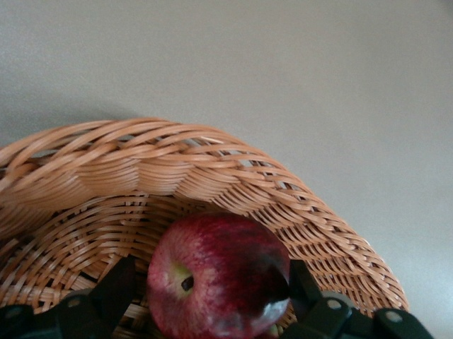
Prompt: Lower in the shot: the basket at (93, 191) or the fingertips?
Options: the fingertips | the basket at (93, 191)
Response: the fingertips

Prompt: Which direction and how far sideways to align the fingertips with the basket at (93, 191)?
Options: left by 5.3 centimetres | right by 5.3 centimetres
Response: left by 5.3 centimetres

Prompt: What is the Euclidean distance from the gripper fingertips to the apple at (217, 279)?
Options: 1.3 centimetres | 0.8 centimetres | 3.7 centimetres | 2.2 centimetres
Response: 3.7 centimetres

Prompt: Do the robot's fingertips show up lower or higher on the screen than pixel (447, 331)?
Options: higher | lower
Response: higher

